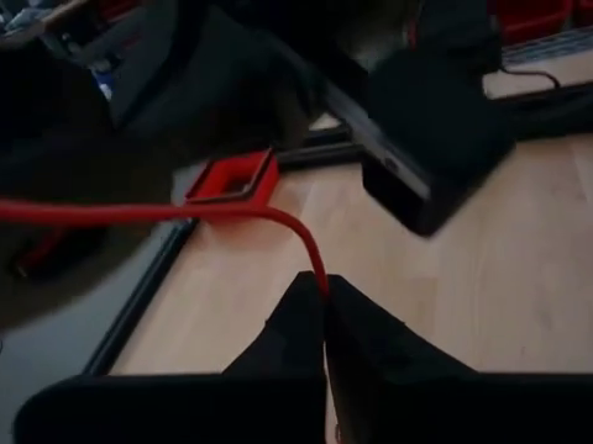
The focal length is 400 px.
### Say how much deeper the spot at <471, 294> sits than the spot at <262, 137>. Answer in a sentence.
The spot at <471, 294> is 7.7 inches farther back.

### Which of the spot at <314, 135> and the spot at <325, 111> is at the front, depth-wise? Answer in a sentence.
The closer one is the spot at <325, 111>.

### camera distance: the spot at <433, 164> less than the spot at <197, 307>?
Yep

